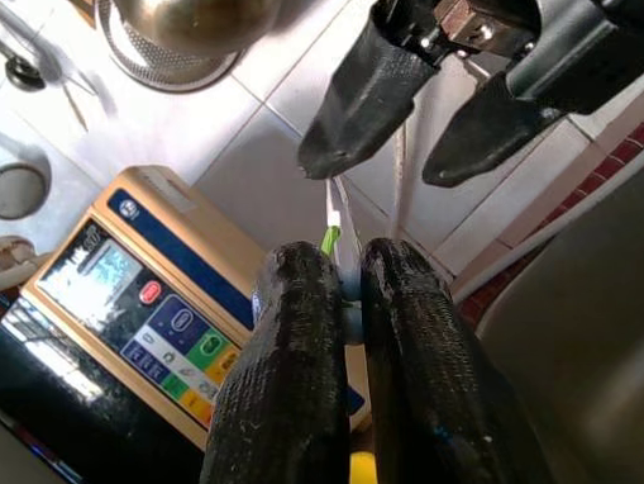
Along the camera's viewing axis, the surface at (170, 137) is 0.56 meters out.
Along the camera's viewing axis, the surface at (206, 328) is 0.39 meters out.
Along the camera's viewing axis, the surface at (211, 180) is 0.56 meters out.
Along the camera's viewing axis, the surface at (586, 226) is 0.43 meters out.
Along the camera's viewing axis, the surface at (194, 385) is 0.40 meters out.
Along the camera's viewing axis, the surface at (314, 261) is 0.09 meters out.
